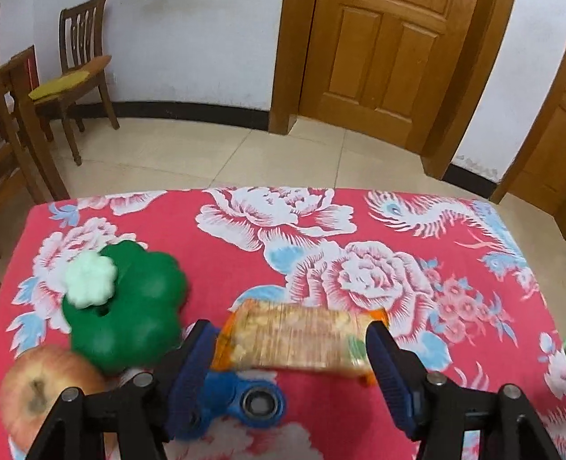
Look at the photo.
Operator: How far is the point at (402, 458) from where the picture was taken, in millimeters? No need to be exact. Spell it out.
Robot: One hundred nine millimetres.
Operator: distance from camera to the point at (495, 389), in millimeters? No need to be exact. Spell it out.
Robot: One hundred thirty-five millimetres.
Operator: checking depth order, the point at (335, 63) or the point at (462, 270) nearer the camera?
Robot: The point at (462, 270).
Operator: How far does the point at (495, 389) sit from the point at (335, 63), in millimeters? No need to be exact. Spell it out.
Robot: One thousand five hundred sixty-three millimetres.
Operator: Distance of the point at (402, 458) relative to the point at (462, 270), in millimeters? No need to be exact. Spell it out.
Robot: One hundred seventy-one millimetres.
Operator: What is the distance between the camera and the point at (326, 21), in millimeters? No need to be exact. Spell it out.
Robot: One thousand one hundred thirty-four millimetres.
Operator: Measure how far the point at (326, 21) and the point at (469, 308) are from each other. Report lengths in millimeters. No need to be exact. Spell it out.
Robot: One thousand five hundred seven millimetres.
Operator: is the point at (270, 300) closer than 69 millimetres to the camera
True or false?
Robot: False.
